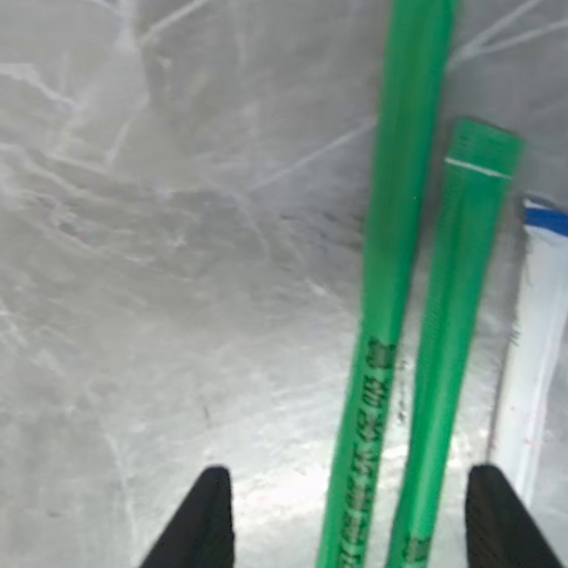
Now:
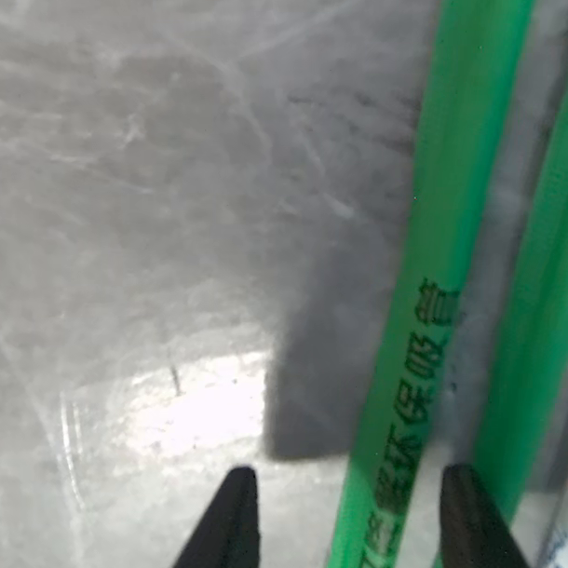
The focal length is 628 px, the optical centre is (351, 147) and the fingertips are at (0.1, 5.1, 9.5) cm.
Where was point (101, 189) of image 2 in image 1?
[157, 279]
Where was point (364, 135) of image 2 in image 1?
[330, 239]
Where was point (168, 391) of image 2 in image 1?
[201, 425]
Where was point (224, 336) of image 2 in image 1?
[240, 382]
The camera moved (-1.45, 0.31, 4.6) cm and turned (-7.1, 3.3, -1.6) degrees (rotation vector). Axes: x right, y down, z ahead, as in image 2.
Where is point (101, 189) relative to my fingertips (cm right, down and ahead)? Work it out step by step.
Match in image 1: (157, 279)
Lens distortion: small
Corrected for the turn = (157, 279) rotated by (7.1, -3.3, 1.6) degrees = (118, 195)
Disparity in x = 118 - 101 = 17 px
Pixels from centre = 118 - 351 = -233 px
Depth = (focal length * move right - pixels from centre * move ahead) / disparity = (628 * (-1.45) - (-233) * 4.6) / 17 = (-910.6 - (-1071.8)) / 17 = 161.2 / 17 = 9.5 cm
Right of the camera = (x - centre x) * depth / focal length = (101 - 351) * 9.5 / 628 = -3.8 cm
Down from the camera = (y - centre y) * depth / focal length = (189 - 147) * 9.5 / 628 = 0.6 cm
From the fingertips = (right, down, depth) - fingertips = (-3.8, 0.6, 9.5) - (0.1, 5.1, 9.5) = (-3.9, -4.5, 0.0) cm
Is that point where the fingertips would close? no
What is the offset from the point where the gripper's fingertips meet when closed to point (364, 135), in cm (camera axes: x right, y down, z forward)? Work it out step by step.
Match in image 1: (330, 239)
Lens distortion: small
Corrected for the turn = (330, 239) rotated by (7.1, -3.3, 1.6) degrees = (293, 160)
Disparity in x = 293 - 364 = -71 px
Pixels from centre = 293 - 351 = -58 px
Depth = (focal length * move right - pixels from centre * move ahead) / disparity = (628 * (-1.45) - (-58) * 4.6) / (-71) = (-910.6 - (-266.8)) / (-71) = -643.8 / (-71) = 9.1 cm
Right of the camera = (x - centre x) * depth / focal length = (364 - 351) * 9.1 / 628 = 0.2 cm
Down from the camera = (y - centre y) * depth / focal length = (135 - 147) * 9.1 / 628 = -0.2 cm
From the fingertips = (right, down, depth) - fingertips = (0.2, -0.2, 9.1) - (0.1, 5.1, 9.5) = (0.1, -5.3, -0.4) cm
Is that point where the fingertips would close? no
